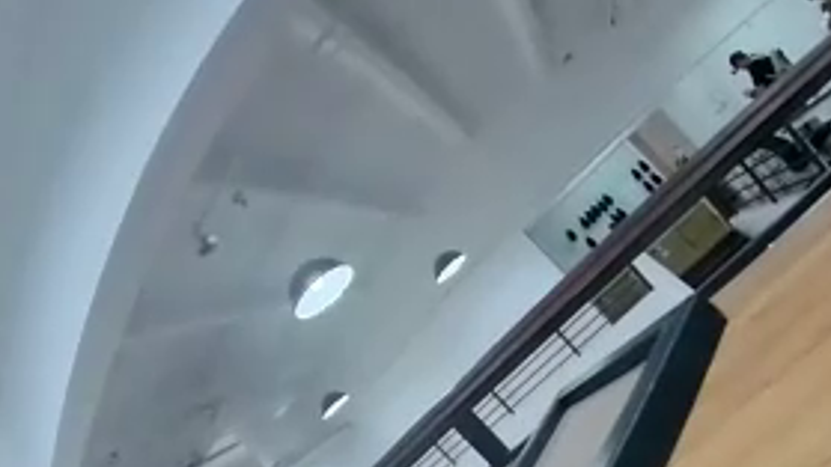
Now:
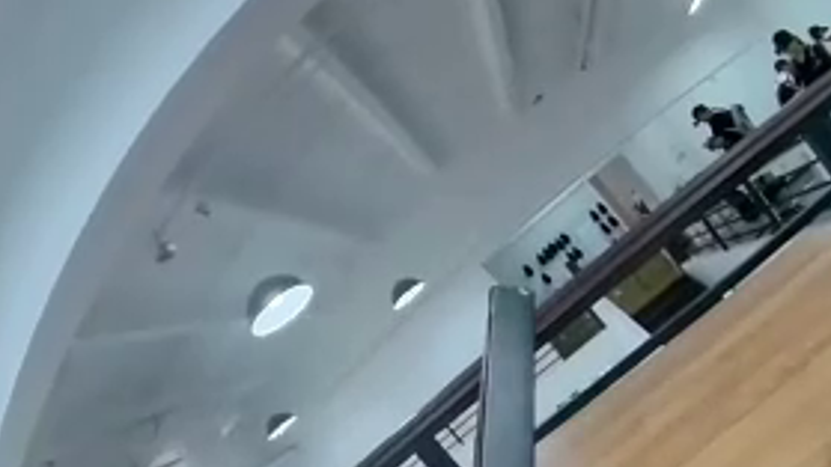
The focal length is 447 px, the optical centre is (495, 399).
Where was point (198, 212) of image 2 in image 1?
[235, 202]
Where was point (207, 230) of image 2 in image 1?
[245, 219]
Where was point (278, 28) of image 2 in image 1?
[291, 10]
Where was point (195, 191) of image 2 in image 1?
[230, 182]
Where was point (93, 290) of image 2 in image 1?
[135, 286]
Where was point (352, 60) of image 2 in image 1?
[373, 37]
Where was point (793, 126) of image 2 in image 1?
[828, 65]
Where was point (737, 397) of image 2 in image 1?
[770, 358]
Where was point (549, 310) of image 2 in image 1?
[585, 271]
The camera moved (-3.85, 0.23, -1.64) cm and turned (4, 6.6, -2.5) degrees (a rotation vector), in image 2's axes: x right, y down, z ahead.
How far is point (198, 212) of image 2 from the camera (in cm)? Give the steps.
Same point in image 1: (235, 202)
Lens distortion: too large to triangulate
Depth ≈ 292.6 cm
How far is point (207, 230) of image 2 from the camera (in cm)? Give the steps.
Same point in image 1: (245, 219)
Lens distortion: too large to triangulate
Depth ≈ 315.4 cm
